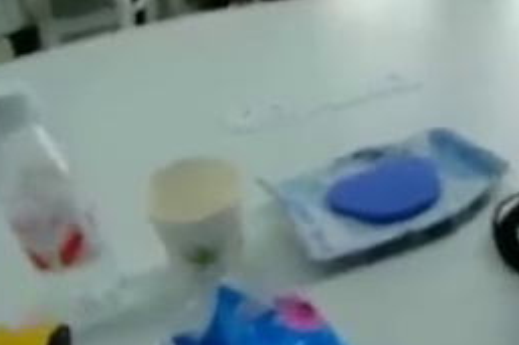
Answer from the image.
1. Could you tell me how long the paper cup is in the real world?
I'd guess 8.1 centimetres.
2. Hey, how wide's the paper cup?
Roughly 5.6 centimetres.
